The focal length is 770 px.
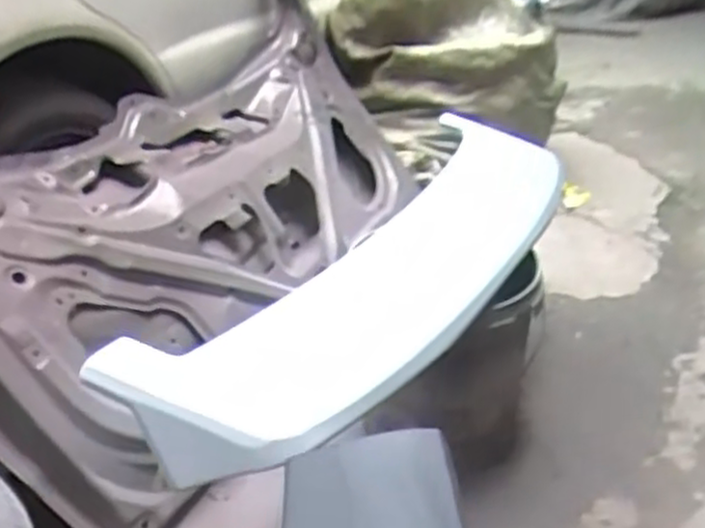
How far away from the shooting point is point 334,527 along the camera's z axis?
0.492m

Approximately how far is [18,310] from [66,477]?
0.739 ft

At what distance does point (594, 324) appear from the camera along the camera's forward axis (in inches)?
60.51

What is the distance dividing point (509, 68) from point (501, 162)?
587 mm

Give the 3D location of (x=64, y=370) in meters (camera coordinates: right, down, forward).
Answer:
(-0.375, 0.138, 1.012)

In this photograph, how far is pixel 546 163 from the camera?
1.347 m

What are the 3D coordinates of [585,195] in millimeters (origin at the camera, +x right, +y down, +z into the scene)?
(608, -178, 2002)

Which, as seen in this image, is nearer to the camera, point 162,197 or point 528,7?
point 162,197

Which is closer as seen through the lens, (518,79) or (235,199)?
(235,199)

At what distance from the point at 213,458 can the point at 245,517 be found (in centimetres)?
36.4

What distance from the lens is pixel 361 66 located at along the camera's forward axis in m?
1.940

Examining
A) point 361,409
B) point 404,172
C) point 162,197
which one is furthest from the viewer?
point 404,172

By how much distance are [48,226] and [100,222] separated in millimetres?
79

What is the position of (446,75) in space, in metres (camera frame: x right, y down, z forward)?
(0.231, -0.464, 1.910)

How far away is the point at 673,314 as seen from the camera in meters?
1.538

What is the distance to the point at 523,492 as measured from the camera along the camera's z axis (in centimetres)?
113.3

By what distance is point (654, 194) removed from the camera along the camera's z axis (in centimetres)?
209.2

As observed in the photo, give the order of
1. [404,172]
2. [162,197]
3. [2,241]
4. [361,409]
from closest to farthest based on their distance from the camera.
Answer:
[361,409], [2,241], [162,197], [404,172]

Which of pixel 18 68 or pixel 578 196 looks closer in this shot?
pixel 18 68

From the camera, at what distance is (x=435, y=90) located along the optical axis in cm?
193.7

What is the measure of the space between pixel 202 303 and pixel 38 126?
41.2 cm

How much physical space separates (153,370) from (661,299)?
3.626 feet

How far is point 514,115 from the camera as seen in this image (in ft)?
6.505
